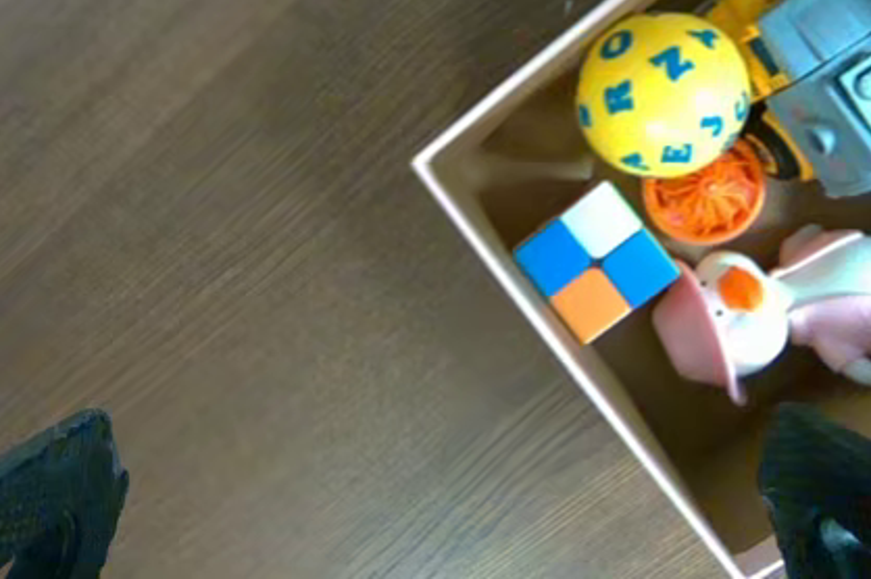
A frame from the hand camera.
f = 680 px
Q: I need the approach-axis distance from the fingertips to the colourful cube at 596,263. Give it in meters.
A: 0.171 meters
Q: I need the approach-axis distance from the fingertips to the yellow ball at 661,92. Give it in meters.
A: 0.166 meters
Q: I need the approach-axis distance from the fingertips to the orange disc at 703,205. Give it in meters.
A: 0.196 meters
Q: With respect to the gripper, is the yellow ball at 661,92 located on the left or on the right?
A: Right
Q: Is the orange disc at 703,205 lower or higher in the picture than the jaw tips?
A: Higher
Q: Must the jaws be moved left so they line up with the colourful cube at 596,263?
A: No
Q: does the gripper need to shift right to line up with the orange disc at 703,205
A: Yes
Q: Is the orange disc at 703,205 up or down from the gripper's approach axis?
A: Down
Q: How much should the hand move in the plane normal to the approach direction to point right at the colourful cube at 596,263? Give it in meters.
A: 0.062 meters right and 0.073 meters down
